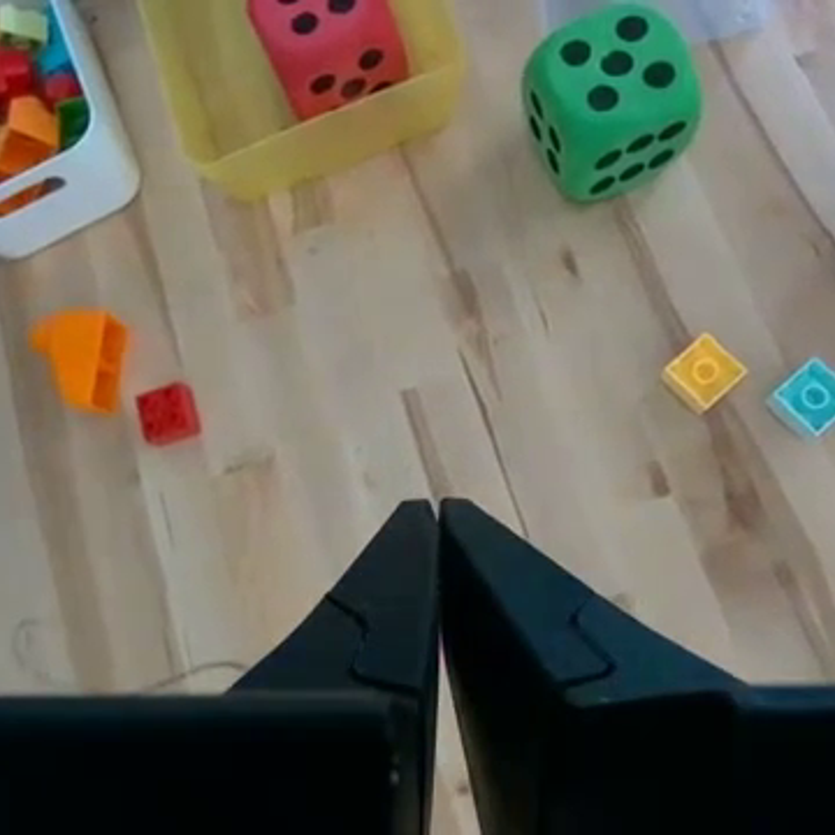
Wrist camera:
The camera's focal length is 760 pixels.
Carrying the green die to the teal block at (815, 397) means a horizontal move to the right in the frame.
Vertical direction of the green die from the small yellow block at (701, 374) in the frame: up
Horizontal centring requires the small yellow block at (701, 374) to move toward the left.
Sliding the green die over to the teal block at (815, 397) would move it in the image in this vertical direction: down.
